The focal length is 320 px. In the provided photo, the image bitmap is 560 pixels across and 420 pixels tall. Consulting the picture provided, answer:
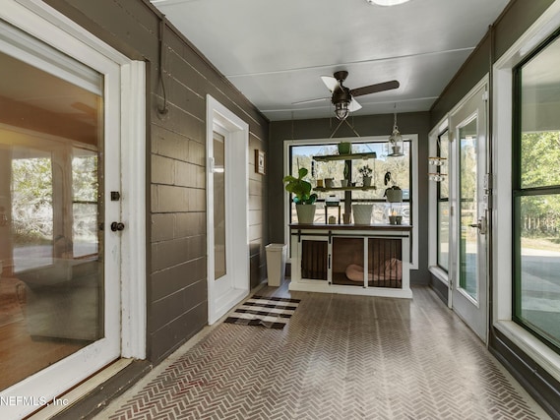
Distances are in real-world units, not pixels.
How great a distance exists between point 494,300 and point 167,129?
2.70 m

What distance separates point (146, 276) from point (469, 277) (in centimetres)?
283

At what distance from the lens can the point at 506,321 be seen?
7.52ft

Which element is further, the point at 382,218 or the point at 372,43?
the point at 382,218

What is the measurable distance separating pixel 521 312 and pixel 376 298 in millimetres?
1785

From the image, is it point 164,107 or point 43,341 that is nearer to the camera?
point 43,341

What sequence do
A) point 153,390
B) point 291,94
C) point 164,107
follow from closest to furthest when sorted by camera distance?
point 153,390, point 164,107, point 291,94

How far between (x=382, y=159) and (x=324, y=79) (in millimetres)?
2270

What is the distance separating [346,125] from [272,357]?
3487 millimetres

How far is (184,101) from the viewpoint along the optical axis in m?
2.58

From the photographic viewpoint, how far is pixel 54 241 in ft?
5.54

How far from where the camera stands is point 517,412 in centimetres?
174

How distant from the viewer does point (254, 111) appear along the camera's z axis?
14.3 feet

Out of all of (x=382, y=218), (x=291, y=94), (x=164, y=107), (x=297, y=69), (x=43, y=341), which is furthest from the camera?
(x=382, y=218)

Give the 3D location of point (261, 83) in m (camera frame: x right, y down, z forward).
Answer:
(-0.21, -1.39, 3.50)

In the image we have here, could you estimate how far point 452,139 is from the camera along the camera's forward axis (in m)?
3.39

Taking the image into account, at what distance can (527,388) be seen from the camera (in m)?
1.93

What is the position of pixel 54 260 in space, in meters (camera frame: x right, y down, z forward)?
(-1.20, 0.27, 1.69)

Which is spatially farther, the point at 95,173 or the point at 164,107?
the point at 164,107

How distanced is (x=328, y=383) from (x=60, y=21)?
2500mm

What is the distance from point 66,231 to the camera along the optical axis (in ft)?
5.76

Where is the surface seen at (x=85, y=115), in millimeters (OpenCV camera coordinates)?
(-1146, -555, 1868)

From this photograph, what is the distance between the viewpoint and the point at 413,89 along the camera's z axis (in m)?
3.63
